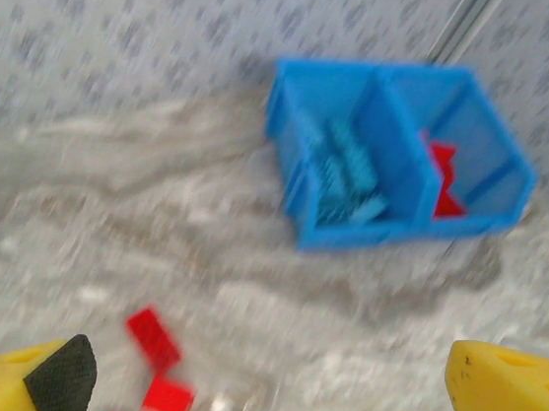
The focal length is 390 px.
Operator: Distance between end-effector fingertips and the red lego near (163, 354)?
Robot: 32.0 centimetres.
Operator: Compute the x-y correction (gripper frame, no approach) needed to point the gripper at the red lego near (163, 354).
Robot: Left: 10.0 centimetres, down: 21.5 centimetres.
